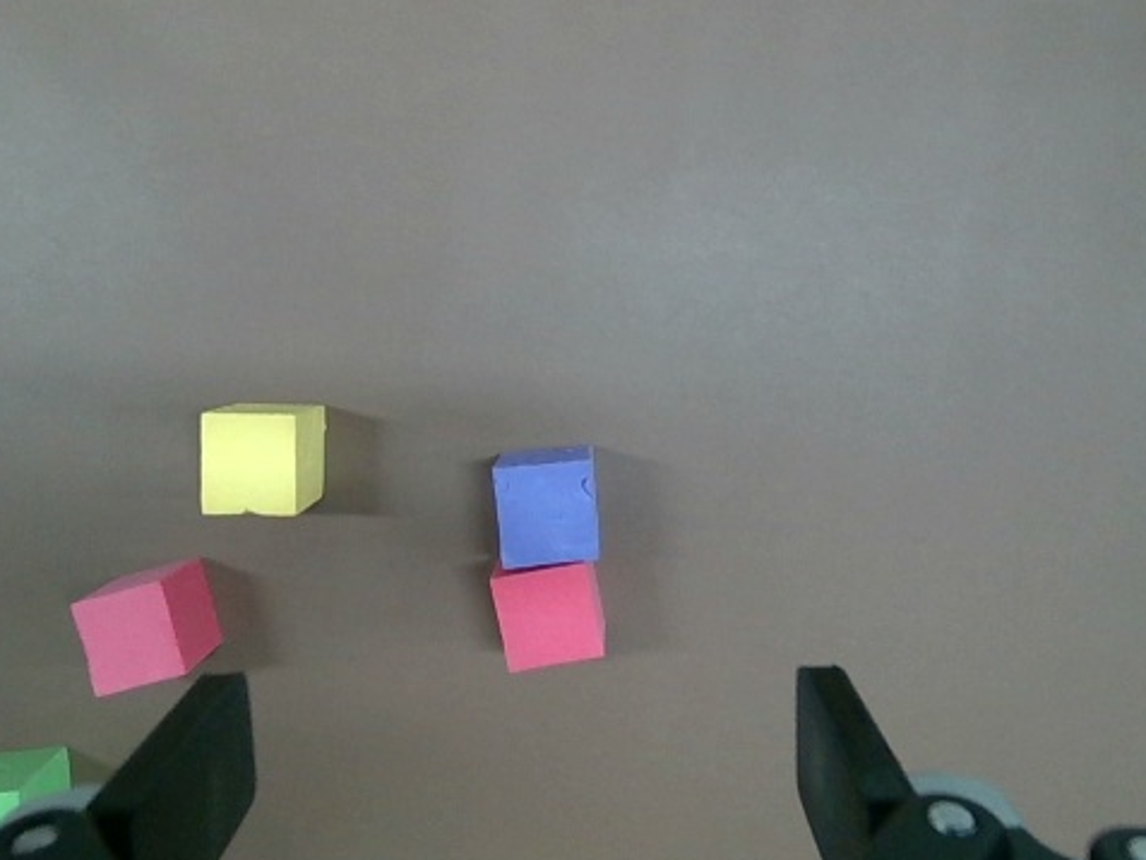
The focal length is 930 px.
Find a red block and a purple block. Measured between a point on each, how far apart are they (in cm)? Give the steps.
Red block: pixel (546, 613), depth ≈ 55.6 cm
Purple block: pixel (546, 510), depth ≈ 55.7 cm
Gap across the image ≈ 6.2 cm
Depth gap = 55.7 - 55.6 = 0.1 cm
Straight-line distance = sqrt(gap across the image^2 + depth gap^2) = sqrt(6.2^2 + 0.1^2) = 6.2 cm
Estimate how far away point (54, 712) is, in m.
0.626
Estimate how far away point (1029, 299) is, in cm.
60.1
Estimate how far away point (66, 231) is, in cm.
61.8
